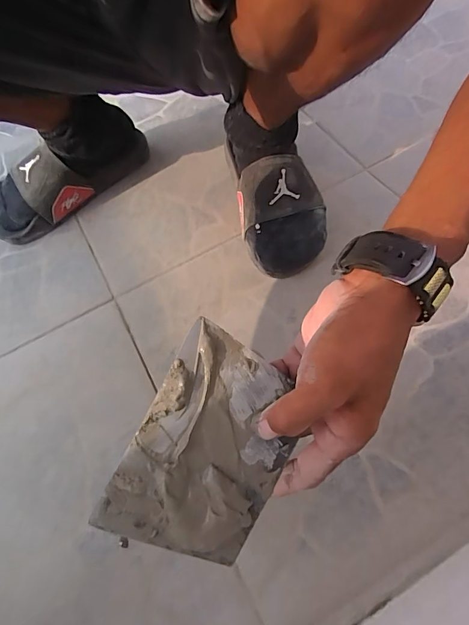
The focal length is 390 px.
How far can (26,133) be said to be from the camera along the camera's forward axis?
0.69 meters

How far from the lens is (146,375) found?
0.45 m

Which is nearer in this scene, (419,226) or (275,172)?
(419,226)

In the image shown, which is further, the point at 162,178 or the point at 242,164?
the point at 162,178

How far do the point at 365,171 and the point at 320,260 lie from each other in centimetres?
16.0

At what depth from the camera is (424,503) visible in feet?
1.14

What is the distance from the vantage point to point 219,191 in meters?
0.57

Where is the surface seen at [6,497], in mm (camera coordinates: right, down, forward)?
(-236, 191, 406)

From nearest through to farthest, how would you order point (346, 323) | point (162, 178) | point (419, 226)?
point (346, 323), point (419, 226), point (162, 178)

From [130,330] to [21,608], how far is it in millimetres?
286

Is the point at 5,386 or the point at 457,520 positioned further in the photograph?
the point at 5,386

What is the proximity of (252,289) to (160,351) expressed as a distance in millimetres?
135

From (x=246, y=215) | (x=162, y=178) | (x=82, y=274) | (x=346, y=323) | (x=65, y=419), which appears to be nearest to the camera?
(x=346, y=323)

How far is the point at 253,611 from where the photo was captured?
32.6 cm

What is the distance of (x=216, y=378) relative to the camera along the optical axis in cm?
24.2

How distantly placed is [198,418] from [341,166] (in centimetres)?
45.6

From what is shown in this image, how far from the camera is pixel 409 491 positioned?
0.35 m

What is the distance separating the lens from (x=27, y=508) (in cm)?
39.6

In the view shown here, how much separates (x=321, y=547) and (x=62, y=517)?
9.80 inches

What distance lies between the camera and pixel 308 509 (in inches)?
14.29

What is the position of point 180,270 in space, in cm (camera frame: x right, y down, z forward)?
(-7.2, -5.6, 52.3)

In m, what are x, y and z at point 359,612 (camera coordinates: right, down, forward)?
(0.101, 0.241, 0.316)

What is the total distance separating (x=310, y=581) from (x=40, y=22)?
1.805ft
